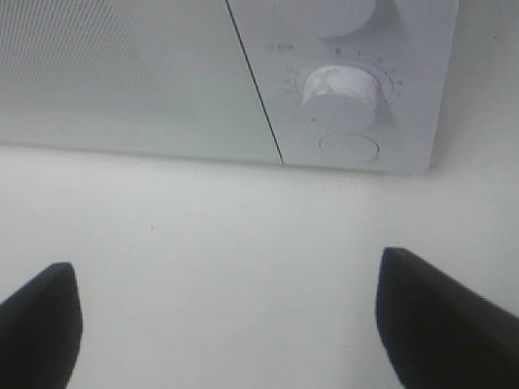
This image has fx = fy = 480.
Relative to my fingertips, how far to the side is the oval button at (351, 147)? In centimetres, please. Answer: 8.2 cm right
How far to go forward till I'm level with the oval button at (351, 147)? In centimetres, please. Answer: 16.8 cm
